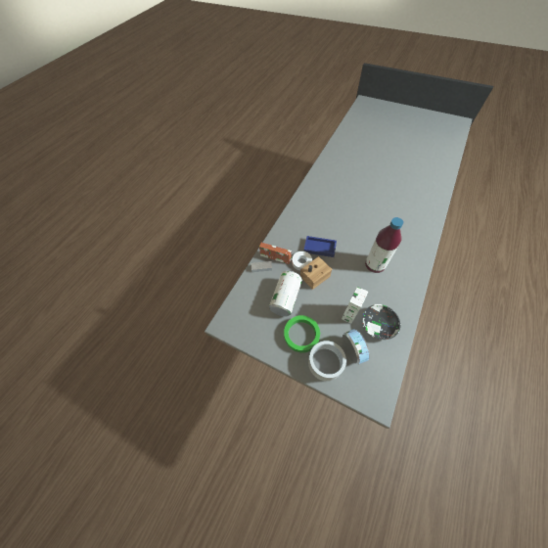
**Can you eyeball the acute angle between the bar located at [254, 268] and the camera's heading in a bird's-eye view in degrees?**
89 deg

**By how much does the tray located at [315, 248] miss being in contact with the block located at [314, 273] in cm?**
4 cm

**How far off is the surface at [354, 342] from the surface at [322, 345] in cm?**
9 cm

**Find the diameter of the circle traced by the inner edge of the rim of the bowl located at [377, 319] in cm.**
10 cm

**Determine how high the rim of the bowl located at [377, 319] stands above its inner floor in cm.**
2 cm

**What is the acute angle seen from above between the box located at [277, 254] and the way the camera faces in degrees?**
65 deg

